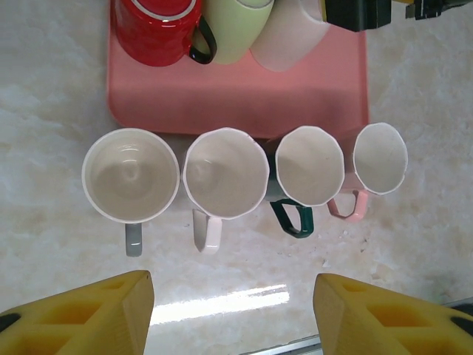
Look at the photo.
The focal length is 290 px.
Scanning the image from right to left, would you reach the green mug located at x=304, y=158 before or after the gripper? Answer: before
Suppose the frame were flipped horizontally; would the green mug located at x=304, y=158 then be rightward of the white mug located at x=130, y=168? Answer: no
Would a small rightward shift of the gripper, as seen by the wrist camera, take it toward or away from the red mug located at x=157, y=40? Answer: away from
